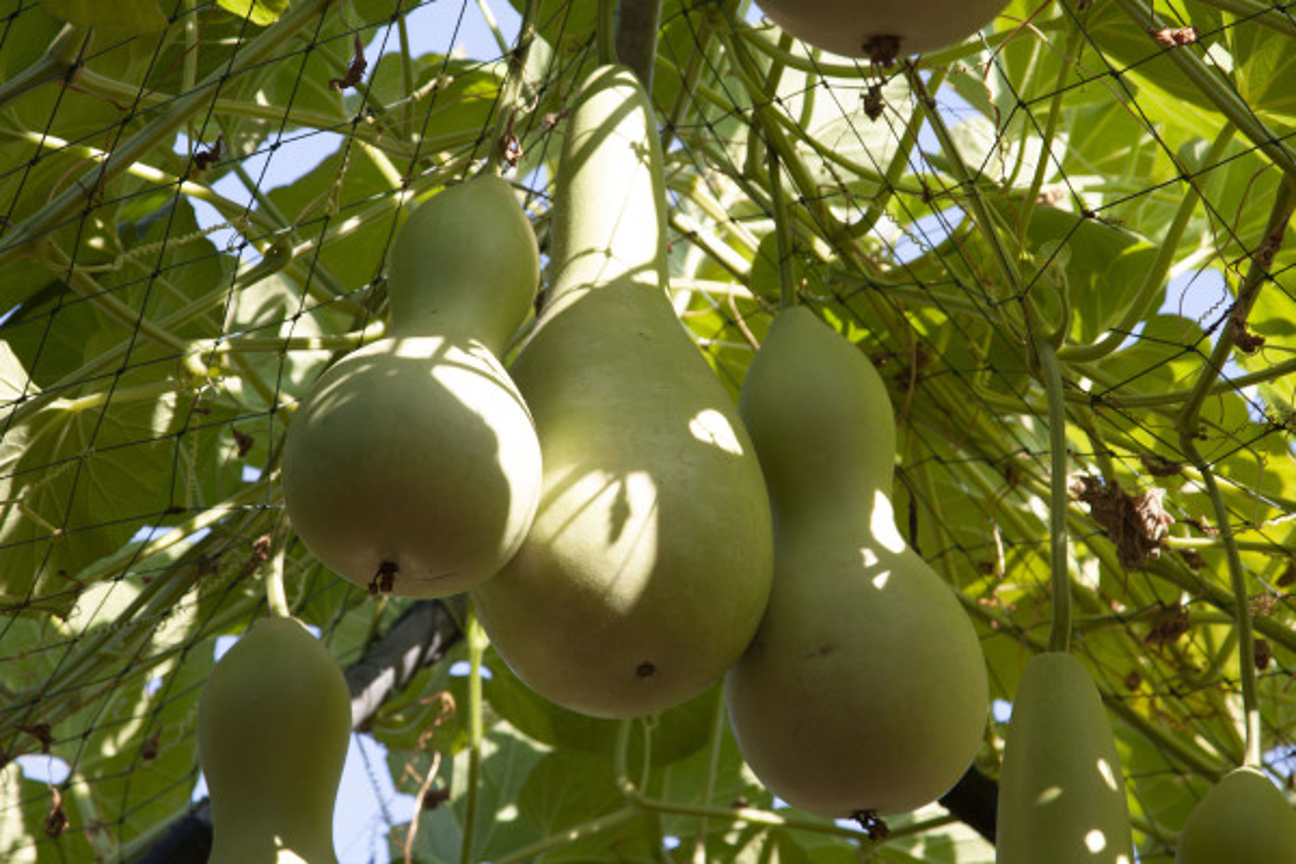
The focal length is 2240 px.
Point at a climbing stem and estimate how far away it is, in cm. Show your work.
Position in the image: (1057, 495)
Edge pixels: (1050, 342), (1061, 649)
Apparent span = sqrt((1061 - 1050)^2 + (649 - 342)^2) = 307 px
Real span: about 16.8 cm
Distance from the camera = focal length * real span / apparent span = 2240 * 16.8 / 307 = 122.6 cm
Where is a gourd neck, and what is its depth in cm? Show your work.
Position in the image: (610, 193)
Edge pixels: (605, 286), (614, 65)
Apparent span = sqrt((614 - 605)^2 + (286 - 65)^2) = 221 px
Real span: about 12.7 cm
Distance from the camera = focal length * real span / apparent span = 2240 * 12.7 / 221 = 128.7 cm
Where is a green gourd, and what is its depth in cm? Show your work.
Position in the image: (623, 450)
Edge pixels: (610, 68), (636, 709)
Apparent span = sqrt((636 - 610)^2 + (709 - 68)^2) = 642 px
Real span: about 32.6 cm
Distance from the camera = focal length * real span / apparent span = 2240 * 32.6 / 642 = 113.7 cm
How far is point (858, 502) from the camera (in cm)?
125.4
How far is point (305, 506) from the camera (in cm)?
108.8
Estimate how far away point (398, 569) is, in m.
1.098
